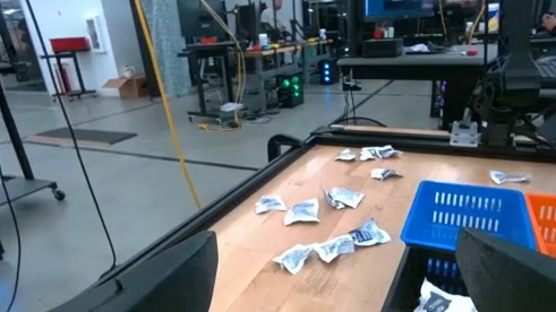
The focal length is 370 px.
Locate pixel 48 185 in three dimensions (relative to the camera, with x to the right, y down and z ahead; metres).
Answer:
(-1.554, 0.206, 2.558)

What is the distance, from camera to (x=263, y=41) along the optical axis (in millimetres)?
4288

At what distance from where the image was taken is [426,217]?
0.43 meters

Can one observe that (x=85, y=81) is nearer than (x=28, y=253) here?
No

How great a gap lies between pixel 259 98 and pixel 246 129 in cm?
70.2

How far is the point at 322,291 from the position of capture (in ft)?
1.16

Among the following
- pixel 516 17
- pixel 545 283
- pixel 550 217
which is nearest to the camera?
pixel 545 283

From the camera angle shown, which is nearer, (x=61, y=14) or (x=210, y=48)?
(x=210, y=48)

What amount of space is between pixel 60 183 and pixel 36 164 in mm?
681

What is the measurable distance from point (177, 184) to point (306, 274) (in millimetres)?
2315

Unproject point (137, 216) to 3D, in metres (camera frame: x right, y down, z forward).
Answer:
(-0.819, 0.356, 2.177)

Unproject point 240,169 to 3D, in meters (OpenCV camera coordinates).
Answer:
(-0.276, 0.100, 2.775)

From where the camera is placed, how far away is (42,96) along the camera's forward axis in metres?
5.42

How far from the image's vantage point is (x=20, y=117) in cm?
476.4

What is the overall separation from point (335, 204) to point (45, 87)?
572.2 cm

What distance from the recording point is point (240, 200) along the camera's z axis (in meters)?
0.56

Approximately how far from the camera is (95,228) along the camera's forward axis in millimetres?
2100

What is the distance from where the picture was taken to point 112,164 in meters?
3.09

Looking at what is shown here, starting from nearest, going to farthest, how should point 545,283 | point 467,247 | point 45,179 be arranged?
1. point 545,283
2. point 467,247
3. point 45,179

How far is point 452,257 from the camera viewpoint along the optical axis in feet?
1.01

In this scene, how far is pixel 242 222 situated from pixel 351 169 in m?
0.25

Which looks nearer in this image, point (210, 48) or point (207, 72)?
point (210, 48)

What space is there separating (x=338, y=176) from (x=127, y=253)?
59.80 inches
